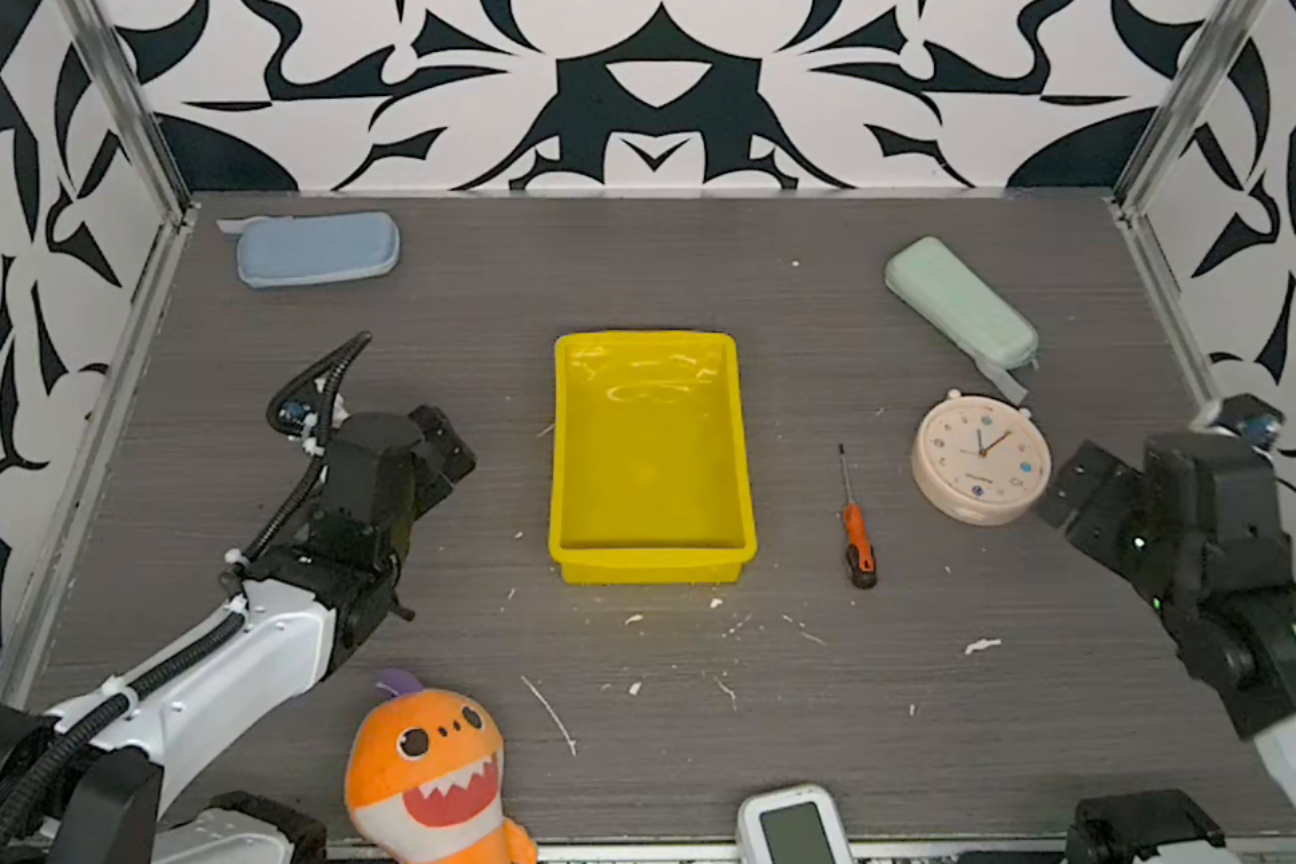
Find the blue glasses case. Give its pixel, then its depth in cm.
(315, 247), 114.6 cm
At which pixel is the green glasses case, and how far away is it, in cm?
(937, 279), 112.7 cm
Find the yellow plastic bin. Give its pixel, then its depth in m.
(651, 481), 0.993 m
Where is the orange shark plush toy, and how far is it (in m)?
(425, 775), 0.741 m
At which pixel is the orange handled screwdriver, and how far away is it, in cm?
(861, 561), 91.4 cm
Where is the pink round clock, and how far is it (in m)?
(977, 460), 0.980 m
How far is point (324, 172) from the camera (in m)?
1.259
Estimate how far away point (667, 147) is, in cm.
123.6
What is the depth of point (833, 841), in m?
0.746
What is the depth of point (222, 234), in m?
1.180
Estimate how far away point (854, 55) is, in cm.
113.5
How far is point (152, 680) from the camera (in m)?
0.493
